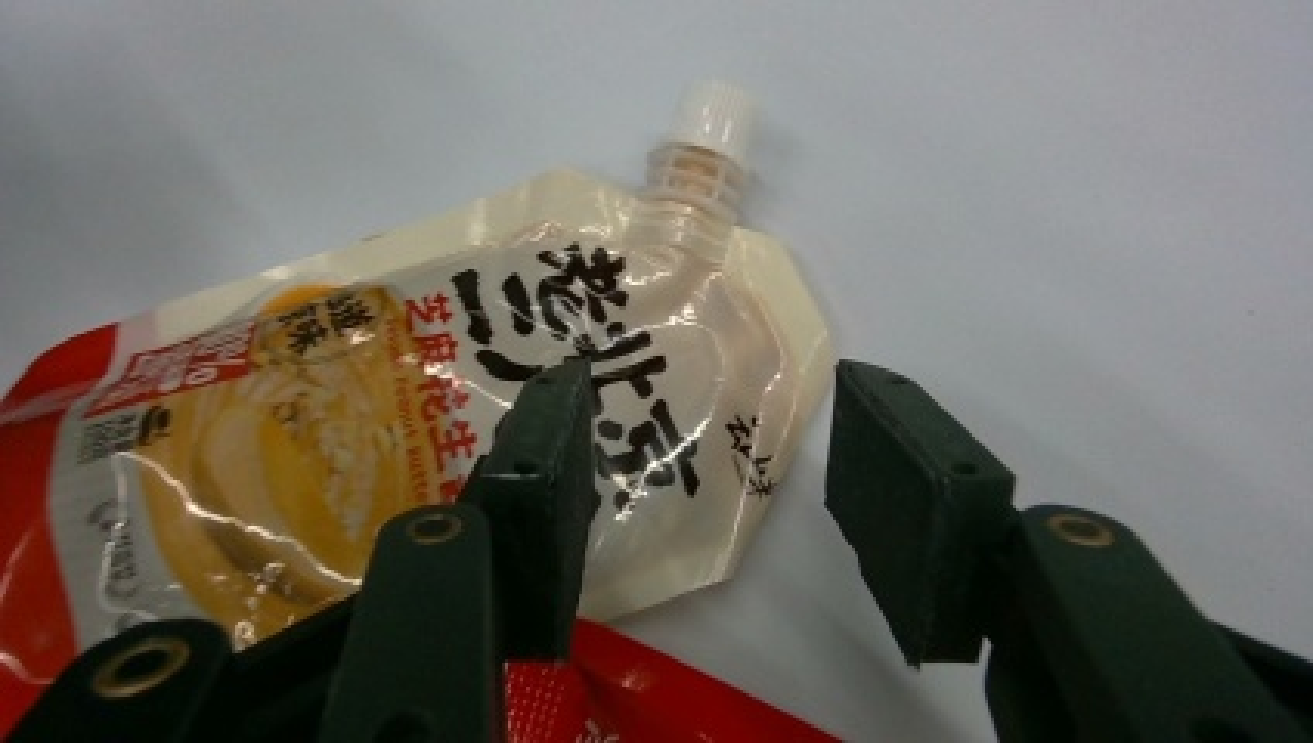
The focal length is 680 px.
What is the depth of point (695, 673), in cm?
10.2
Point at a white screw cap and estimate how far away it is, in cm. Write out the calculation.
Pixel: (716, 109)
Opposite edges: (683, 106), (752, 133)
Apparent span = √((752 − 683)² + (133 − 106)²) = 74 px
Actual span ≈ 1.5 cm
Distance from the camera = focal length × actual span ÷ apparent span = 680 × 1.5 ÷ 74 = 13.8 cm
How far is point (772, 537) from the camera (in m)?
0.123
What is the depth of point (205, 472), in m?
0.116
